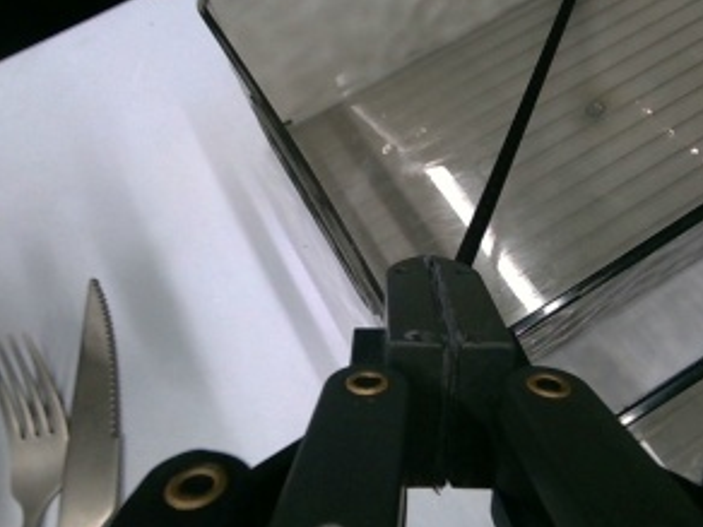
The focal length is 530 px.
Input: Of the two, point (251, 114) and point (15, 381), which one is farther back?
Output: point (251, 114)
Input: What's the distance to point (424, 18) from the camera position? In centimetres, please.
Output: around 23.5 centimeters
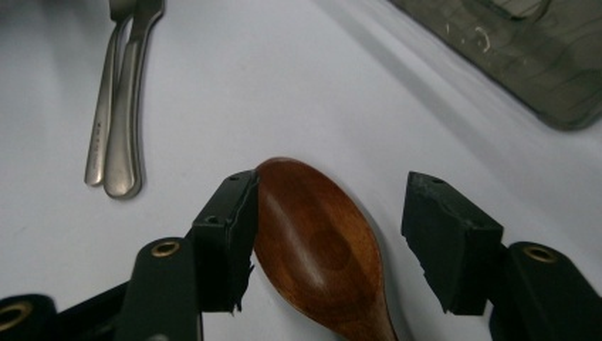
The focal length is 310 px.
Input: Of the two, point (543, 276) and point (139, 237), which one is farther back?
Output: point (139, 237)
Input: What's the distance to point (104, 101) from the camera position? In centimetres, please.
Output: around 18.3 centimeters
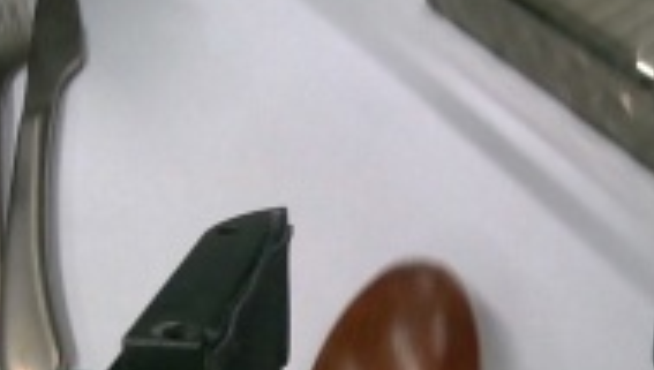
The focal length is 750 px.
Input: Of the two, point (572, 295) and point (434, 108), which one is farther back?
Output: point (434, 108)
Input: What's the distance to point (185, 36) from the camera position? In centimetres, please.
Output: around 30.3 centimeters
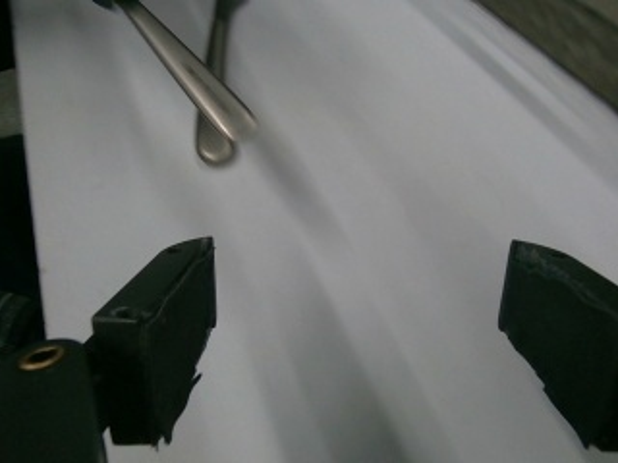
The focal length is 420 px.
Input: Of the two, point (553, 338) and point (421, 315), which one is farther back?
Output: point (421, 315)
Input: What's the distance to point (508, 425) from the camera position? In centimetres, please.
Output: around 12.8 centimeters
